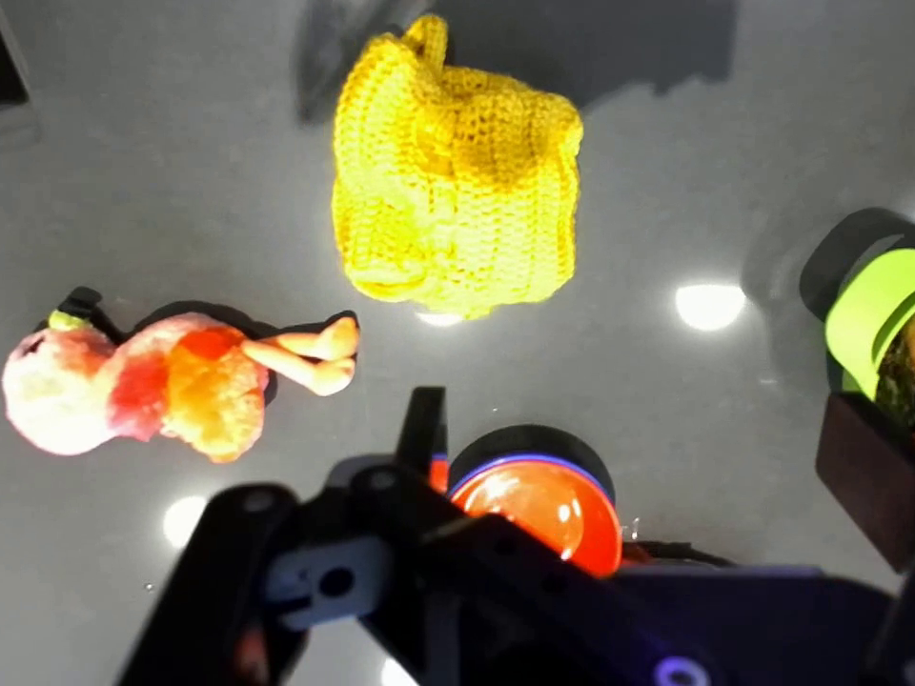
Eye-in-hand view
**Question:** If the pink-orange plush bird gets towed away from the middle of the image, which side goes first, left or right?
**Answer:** left

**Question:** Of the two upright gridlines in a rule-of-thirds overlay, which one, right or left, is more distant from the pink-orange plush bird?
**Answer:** right

